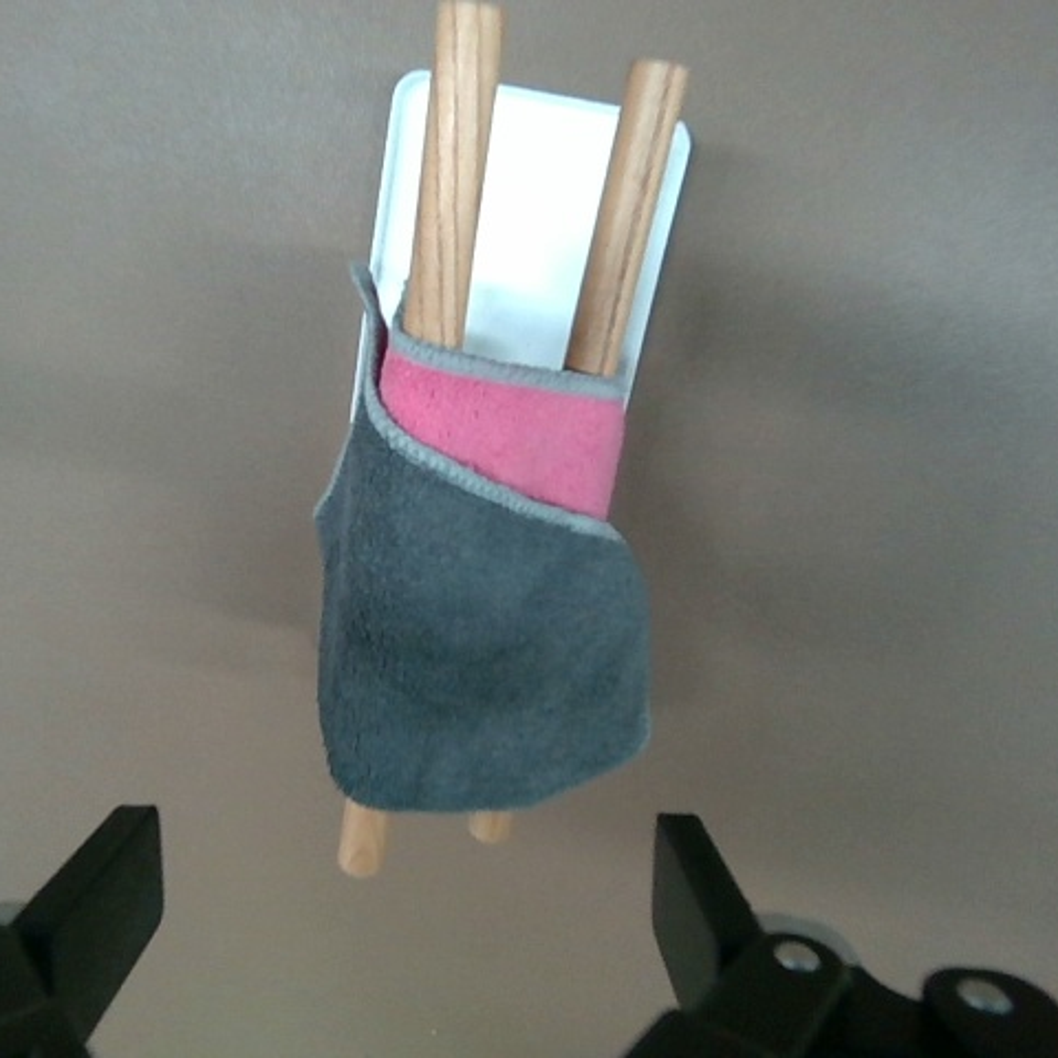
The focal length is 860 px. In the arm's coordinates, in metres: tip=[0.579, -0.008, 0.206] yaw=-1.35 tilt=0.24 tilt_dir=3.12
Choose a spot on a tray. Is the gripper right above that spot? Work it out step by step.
Tray: pixel (527, 208)
Going straight down, the gripper lands at: (440, 681)
Gap right in the picture: about 0.025 m
Gap up in the picture: about 0.126 m
Picture right, in the arm's axes = (cos(yaw), sin(yaw)) = (cos(-1.35), sin(-1.35)) = (0.219, -0.976)
Picture up, in the arm's axes = (-sin(yaw), cos(yaw)) = (0.976, 0.219)
Move = gap right * picture right + gap up * picture up = 0.025 * (0.219, -0.976) + 0.126 * (0.976, 0.219) = (0.128, 0.003) m
New position = tip + move = (0.579, -0.008) + (0.128, 0.003) = (0.707, -0.005) m
Distance to move = sqrt(0.128^2 + 0.003^2) = 0.128 m
Lined up (within 0.02 m)? 0.128 >= 0.02, so no
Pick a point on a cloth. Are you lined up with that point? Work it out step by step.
Cloth: pixel (486, 627)
Going straight down, the gripper lands at: (440, 681)
Gap right in the picture: about 0.012 m
Gap up in the picture: about 0.014 m
Picture right, in the arm's axes = (cos(yaw), sin(yaw)) = (cos(-1.35), sin(-1.35)) = (0.219, -0.976)
Picture up, in the arm's axes = (-sin(yaw), cos(yaw)) = (0.976, 0.219)
Move = gap right * picture right + gap up * picture up = 0.012 * (0.219, -0.976) + 0.014 * (0.976, 0.219) = (0.016, -0.009) m
New position = tip + move = (0.579, -0.008) + (0.016, -0.009) = (0.595, -0.017) m
Distance to move = sqrt(0.016^2 + (-0.009)^2) = 0.018 m
Lined up (within 0.02 m)? 0.018 < 0.02, so yes
